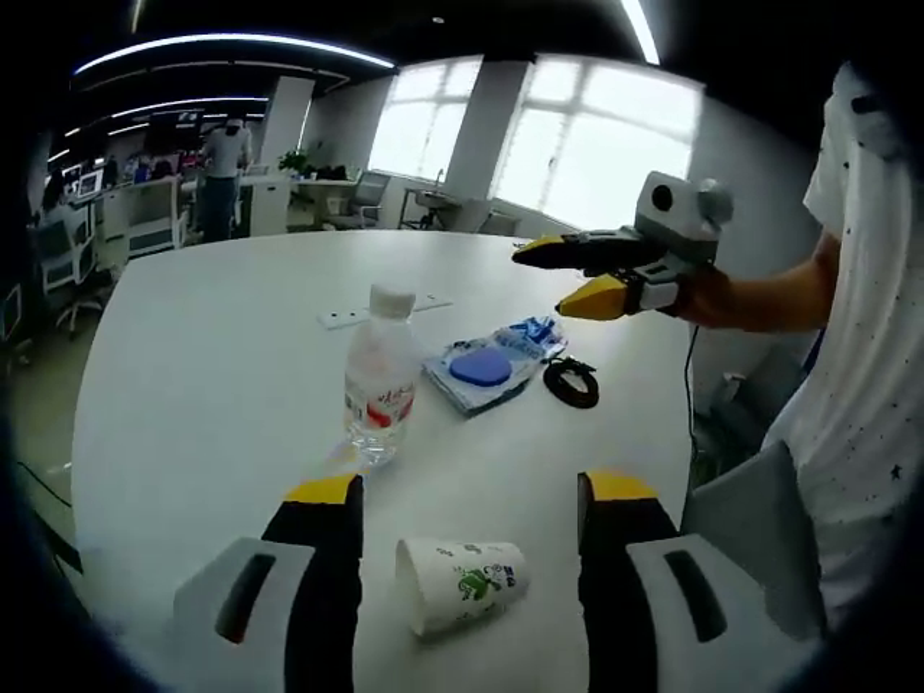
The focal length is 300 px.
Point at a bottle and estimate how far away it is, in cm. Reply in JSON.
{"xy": [383, 360], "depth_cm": 21.0}
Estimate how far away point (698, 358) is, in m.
1.940
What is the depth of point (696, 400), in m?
1.995
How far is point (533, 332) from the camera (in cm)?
57.2
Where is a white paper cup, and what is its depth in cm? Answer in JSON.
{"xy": [454, 583], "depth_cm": 14.3}
